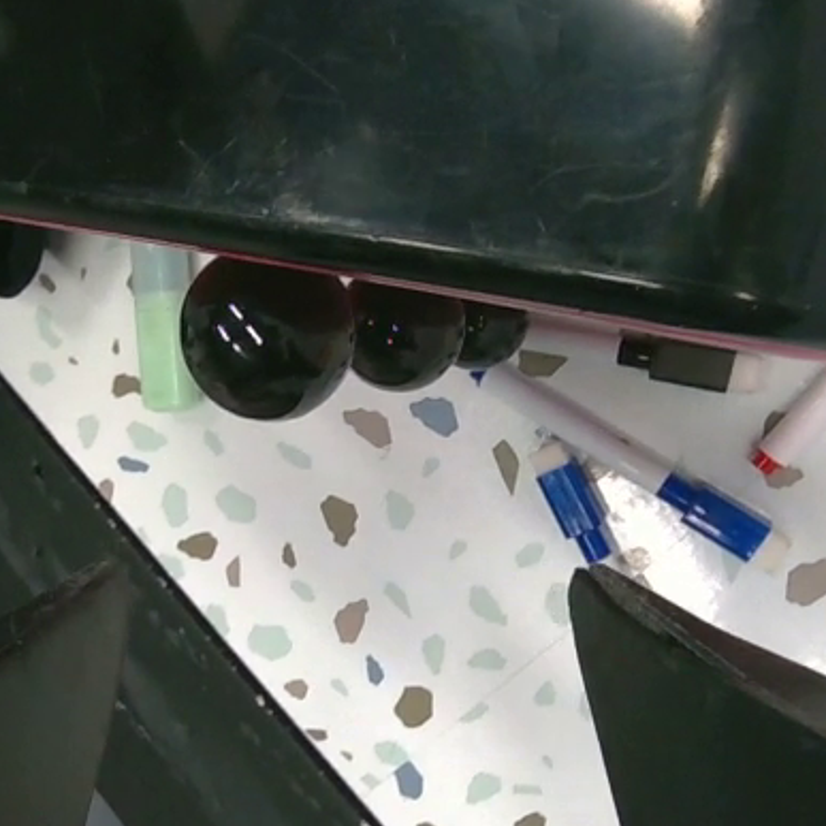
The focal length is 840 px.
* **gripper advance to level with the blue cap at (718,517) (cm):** 7.1
